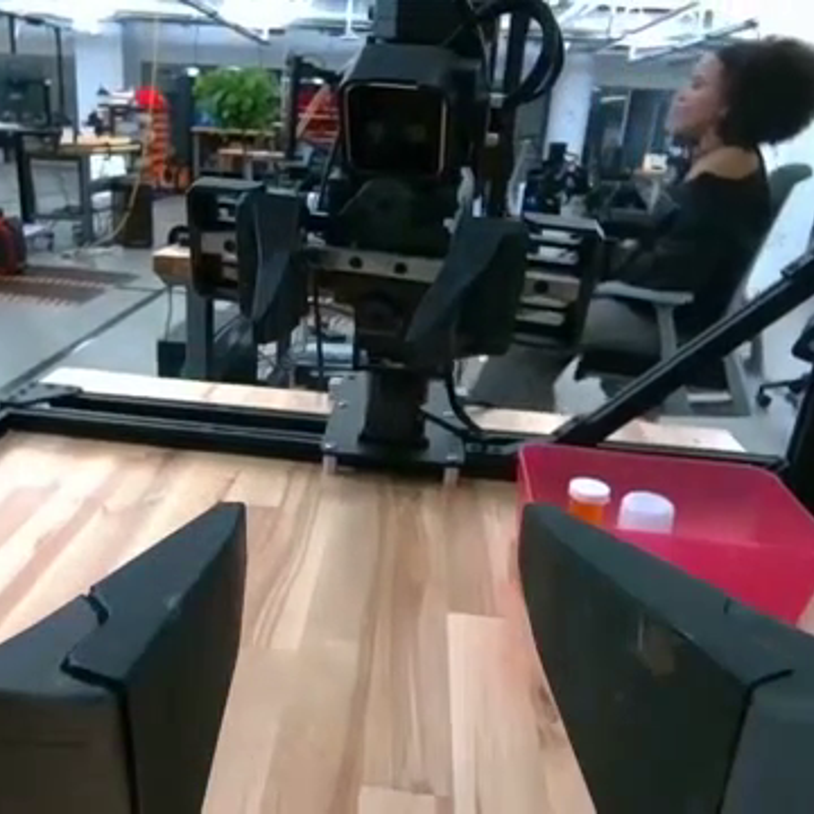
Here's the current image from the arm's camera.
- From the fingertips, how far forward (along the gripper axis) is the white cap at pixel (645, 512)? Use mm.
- 337 millimeters.
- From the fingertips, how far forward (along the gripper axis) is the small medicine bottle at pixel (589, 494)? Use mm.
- 364 millimeters.
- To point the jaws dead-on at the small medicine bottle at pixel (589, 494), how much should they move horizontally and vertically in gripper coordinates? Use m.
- Right: 0.17 meters; down: 0.17 meters.
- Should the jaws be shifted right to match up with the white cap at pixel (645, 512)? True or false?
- True.
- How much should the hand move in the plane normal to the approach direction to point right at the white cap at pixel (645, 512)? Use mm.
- Right: 197 millimeters; down: 172 millimeters.
